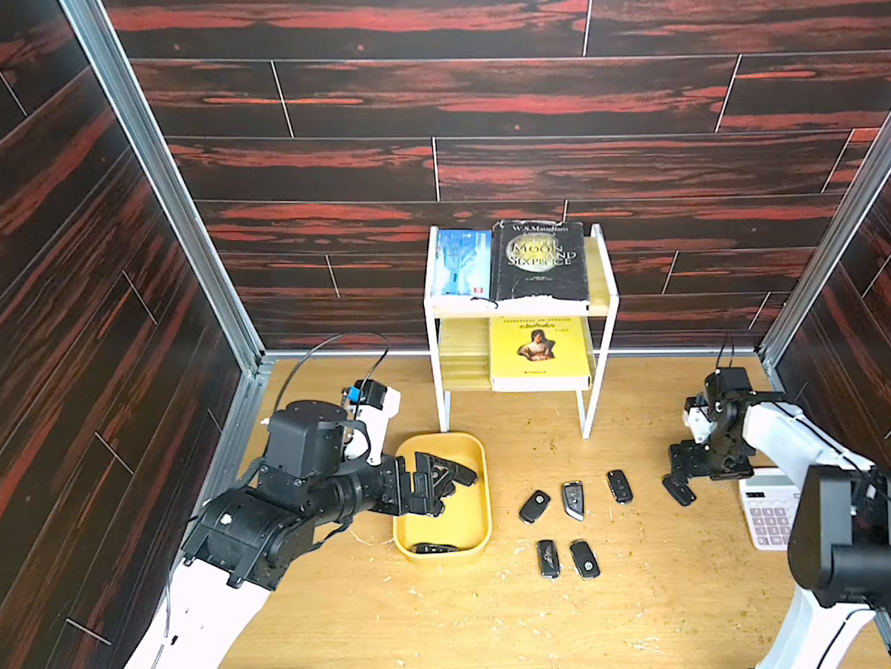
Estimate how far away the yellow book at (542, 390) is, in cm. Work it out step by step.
Edges: (493, 391), (591, 388)
Actual size ≈ 17.1 cm
Size in the image = √((591 - 493)² + (391 - 388)²) = 98 px
Focal length ≈ 540 px
Distance = focal length · actual size / size in the image = 540 · 17.1 / 98 = 94.2 cm
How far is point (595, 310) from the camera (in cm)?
83.3
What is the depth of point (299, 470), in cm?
48.1
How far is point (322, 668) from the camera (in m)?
0.821
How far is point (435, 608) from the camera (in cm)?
87.6
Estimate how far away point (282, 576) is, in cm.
47.9
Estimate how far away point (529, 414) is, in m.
1.122
